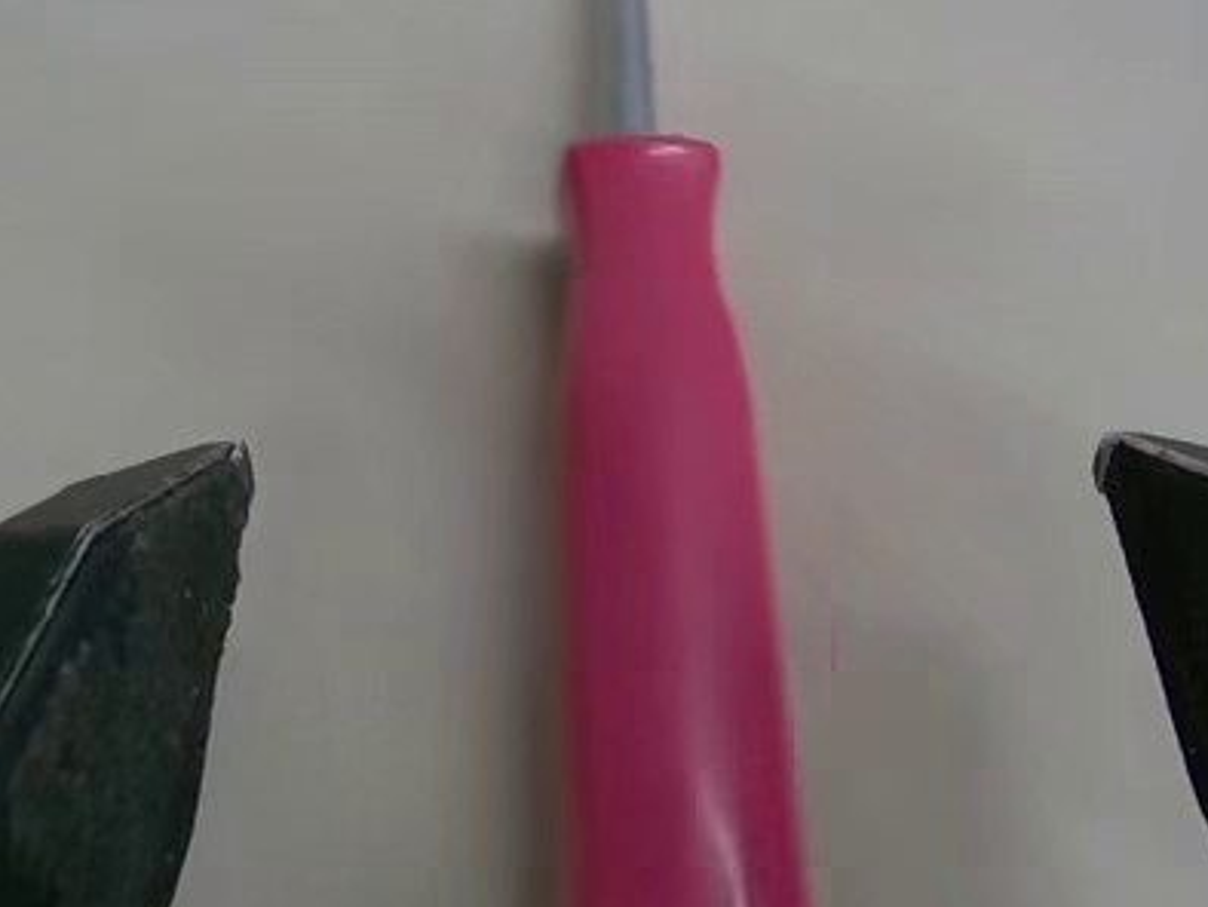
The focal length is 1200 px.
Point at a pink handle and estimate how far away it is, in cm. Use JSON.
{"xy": [685, 868], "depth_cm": 9.2}
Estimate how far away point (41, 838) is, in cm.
6.2
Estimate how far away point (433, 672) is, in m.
0.107
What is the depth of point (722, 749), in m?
0.096
